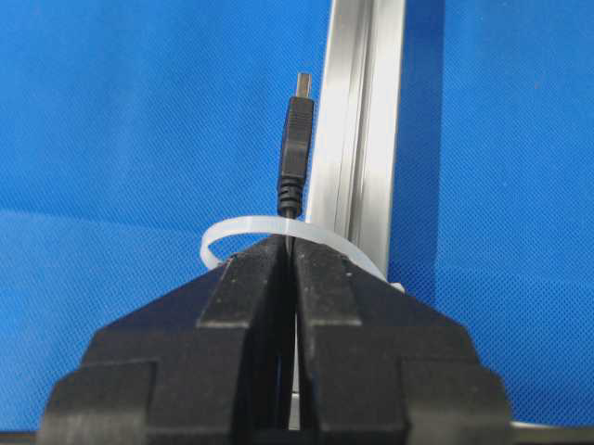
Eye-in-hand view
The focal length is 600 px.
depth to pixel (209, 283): 106 mm.
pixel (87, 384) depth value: 68 mm.
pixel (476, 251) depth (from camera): 236 mm.
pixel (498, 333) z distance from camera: 224 mm.
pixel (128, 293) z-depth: 228 mm.
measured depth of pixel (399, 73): 231 mm.
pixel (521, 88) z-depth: 266 mm.
